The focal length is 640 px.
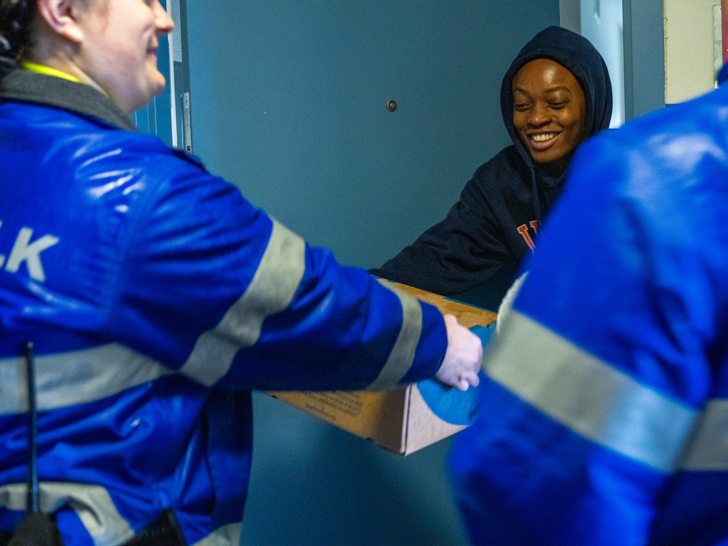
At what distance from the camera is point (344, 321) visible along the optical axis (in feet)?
2.53

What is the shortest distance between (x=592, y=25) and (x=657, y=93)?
62 cm

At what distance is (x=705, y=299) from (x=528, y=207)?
1.19 m

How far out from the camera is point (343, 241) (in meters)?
1.70

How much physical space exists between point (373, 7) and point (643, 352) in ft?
4.79

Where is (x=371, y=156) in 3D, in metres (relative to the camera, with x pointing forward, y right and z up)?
(1.69, 0.02, 0.31)

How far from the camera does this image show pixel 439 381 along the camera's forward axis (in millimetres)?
1036

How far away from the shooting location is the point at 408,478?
1726 mm

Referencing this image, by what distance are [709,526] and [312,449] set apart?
1386 mm

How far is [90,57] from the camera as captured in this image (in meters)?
0.76

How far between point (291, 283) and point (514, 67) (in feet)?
3.39

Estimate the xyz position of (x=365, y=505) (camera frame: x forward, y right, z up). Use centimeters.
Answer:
(173, 1, -63)

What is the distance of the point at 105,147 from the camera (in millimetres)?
668

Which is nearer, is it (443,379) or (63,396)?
(63,396)

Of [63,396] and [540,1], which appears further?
[540,1]

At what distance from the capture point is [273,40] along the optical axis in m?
1.58

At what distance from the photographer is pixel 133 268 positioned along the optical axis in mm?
654

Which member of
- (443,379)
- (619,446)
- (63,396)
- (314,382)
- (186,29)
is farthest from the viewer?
(186,29)

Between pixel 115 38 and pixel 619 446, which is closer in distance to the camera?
pixel 619 446

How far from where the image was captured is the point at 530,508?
40 centimetres

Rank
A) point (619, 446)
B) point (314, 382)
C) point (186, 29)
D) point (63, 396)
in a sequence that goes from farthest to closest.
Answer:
1. point (186, 29)
2. point (314, 382)
3. point (63, 396)
4. point (619, 446)

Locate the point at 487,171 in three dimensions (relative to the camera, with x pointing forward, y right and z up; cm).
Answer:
(159, 31, 25)

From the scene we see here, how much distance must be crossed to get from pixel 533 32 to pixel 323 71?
58 cm
